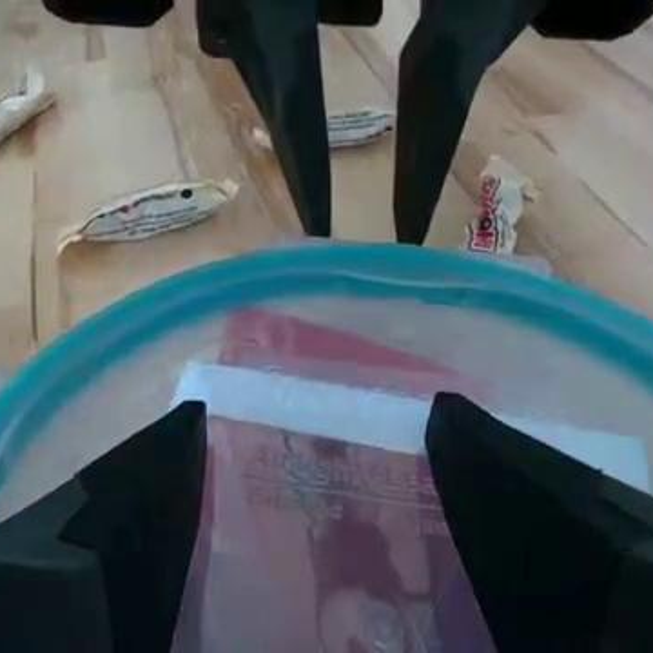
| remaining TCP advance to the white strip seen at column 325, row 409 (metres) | 0.014 |
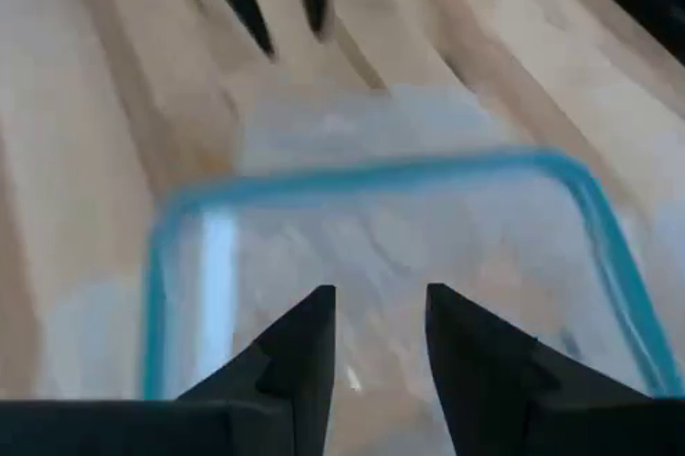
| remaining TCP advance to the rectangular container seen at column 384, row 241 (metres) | 0.119 |
